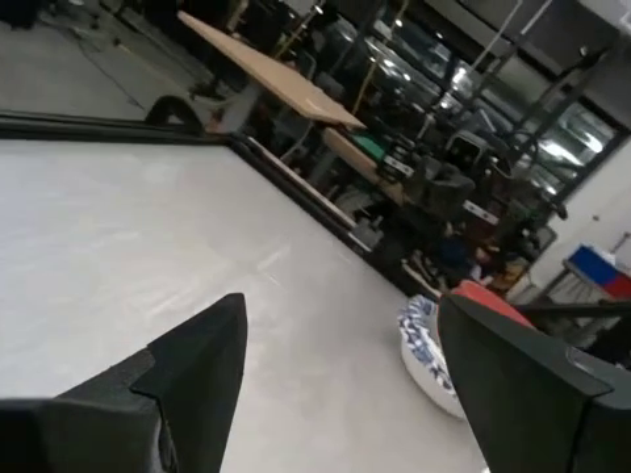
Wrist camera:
(1) need distance the spot at pixel (x=221, y=158) to the spot at pixel (x=435, y=283)
[a] 97 centimetres [b] 212 centimetres [c] 20 centimetres [d] 44 centimetres
Solution: d
(2) How far away does the spot at pixel (x=493, y=78) sit from the point where this was shot?
[a] 410 centimetres [b] 771 centimetres [c] 2721 centimetres [d] 1448 centimetres
Solution: a
(3) Please identify which of the spot at pixel (x=547, y=75) and the spot at pixel (x=11, y=352) is nearest the camera.
[a] the spot at pixel (x=11, y=352) [b] the spot at pixel (x=547, y=75)
Solution: a
(4) How far is the spot at pixel (x=90, y=159) away from the spot at pixel (x=155, y=76)?
[a] 355 centimetres [b] 557 centimetres
Solution: a
